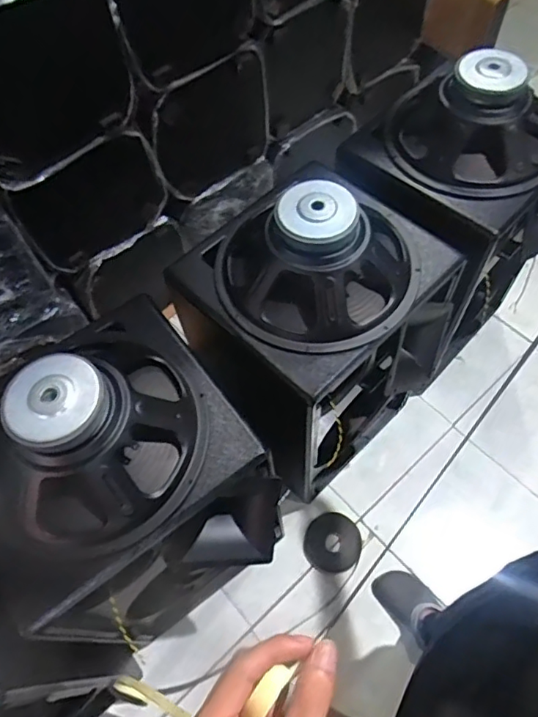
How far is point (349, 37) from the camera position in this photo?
1500mm

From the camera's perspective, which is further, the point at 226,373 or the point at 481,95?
the point at 226,373

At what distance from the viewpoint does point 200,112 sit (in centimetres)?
132.1

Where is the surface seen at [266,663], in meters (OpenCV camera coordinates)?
(-0.001, 0.167, 0.286)

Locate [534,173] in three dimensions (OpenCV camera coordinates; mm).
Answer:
(532, -371, 1047)

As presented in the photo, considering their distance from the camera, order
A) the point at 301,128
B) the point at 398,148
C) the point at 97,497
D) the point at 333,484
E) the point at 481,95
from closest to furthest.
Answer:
1. the point at 97,497
2. the point at 481,95
3. the point at 398,148
4. the point at 333,484
5. the point at 301,128

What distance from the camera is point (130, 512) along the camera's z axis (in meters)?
0.742

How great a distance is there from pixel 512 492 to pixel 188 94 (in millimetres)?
1331

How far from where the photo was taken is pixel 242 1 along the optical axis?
1.148 meters

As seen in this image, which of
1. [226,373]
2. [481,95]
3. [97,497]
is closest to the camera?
[97,497]

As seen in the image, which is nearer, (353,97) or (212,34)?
(212,34)

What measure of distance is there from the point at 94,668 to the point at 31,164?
38.05 inches

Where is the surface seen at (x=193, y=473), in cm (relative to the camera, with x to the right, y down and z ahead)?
(-11.2, 17.2, 78.2)

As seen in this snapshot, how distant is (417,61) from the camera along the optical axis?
1.718 meters

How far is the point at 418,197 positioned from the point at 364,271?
0.319 metres

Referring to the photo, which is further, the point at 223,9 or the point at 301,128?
the point at 301,128

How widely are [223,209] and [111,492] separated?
1.064 m

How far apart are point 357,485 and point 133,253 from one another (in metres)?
0.904

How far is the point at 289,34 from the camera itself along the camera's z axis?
132.2 cm

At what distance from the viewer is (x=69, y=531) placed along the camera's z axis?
2.421ft

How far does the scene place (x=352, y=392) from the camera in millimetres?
1111

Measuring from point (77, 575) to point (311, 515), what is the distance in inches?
30.30

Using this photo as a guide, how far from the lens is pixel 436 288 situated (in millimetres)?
966
